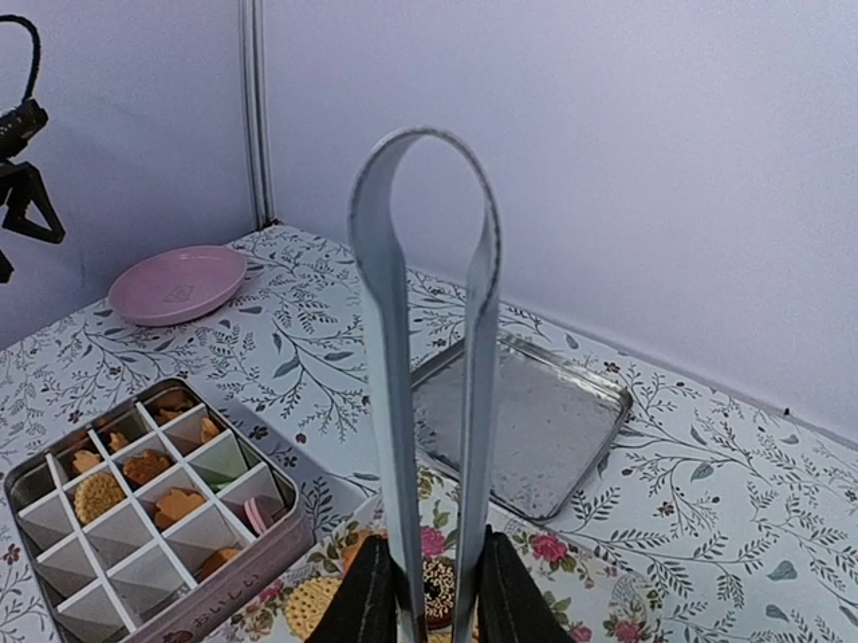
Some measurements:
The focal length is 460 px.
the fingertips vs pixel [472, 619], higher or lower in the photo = higher
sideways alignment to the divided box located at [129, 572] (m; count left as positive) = 0.180
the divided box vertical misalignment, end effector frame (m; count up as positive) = -0.135
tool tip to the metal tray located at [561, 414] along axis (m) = 0.257
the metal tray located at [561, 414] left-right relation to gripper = right
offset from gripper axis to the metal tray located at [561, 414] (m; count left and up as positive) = (-0.118, -0.159)
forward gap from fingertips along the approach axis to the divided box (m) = 0.056
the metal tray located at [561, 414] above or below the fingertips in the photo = above
